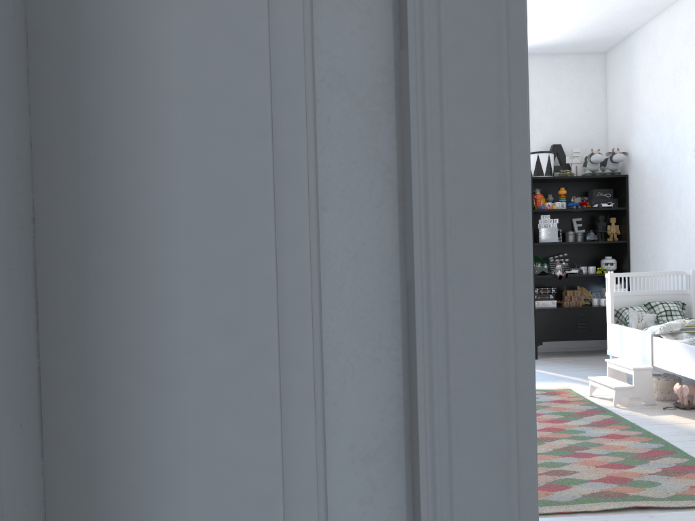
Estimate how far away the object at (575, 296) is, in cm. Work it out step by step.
Edges: (562, 297), (593, 296)
Real size: about 29.8 cm
Size in pixels = sqrt((593 - 562)^2 + (297 - 296)^2) = 31 px
Focal length: about 600 px
Distance from the camera = focal length * real size / size in pixels = 600 * 29.8 / 31 = 576.8 cm
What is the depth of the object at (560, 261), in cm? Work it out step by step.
Edges: (548, 269), (570, 269)
Real size: about 21.3 cm
Size in pixels = 570 - 548 = 22 px
Distance from the camera = focal length * real size / size in pixels = 600 * 21.3 / 22 = 580.9 cm
